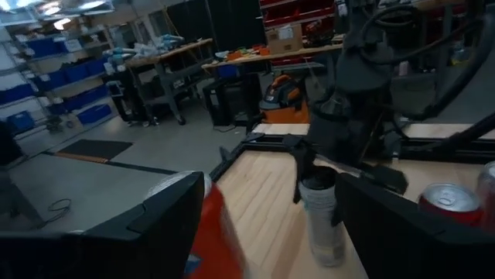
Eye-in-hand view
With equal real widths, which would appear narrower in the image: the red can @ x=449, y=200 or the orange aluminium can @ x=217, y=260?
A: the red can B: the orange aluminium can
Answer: A
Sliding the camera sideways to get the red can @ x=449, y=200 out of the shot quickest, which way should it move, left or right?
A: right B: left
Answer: B
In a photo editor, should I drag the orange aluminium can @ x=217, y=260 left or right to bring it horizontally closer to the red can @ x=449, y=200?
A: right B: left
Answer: A
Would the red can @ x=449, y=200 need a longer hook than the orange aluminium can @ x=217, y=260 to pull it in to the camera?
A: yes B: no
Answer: A
